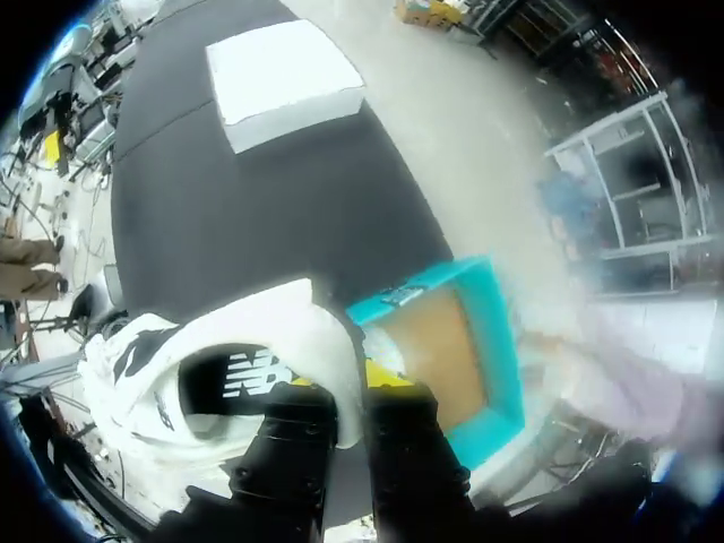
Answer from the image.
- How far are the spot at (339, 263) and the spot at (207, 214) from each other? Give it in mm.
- Approximately 286 mm.
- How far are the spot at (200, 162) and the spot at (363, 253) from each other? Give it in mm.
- Approximately 411 mm.
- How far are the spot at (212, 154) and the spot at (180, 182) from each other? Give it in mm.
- Approximately 94 mm.
